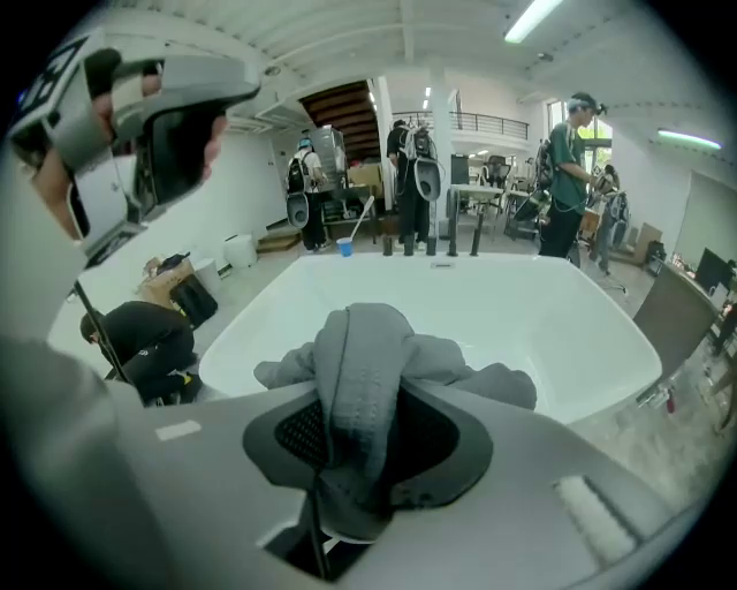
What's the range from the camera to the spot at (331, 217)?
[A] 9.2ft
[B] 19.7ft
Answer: A
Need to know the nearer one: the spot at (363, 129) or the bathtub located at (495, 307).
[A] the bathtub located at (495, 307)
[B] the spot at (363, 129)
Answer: A
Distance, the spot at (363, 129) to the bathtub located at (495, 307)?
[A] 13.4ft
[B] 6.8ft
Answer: A
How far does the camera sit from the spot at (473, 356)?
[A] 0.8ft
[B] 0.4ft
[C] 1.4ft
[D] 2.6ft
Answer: D
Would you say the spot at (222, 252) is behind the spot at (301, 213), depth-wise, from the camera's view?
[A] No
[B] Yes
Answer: B
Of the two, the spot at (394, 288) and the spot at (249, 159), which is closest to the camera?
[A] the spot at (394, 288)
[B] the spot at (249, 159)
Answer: A
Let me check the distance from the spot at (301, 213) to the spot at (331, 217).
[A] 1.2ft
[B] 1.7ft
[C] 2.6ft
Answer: C
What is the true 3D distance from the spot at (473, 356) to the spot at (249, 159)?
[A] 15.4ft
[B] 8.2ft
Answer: A
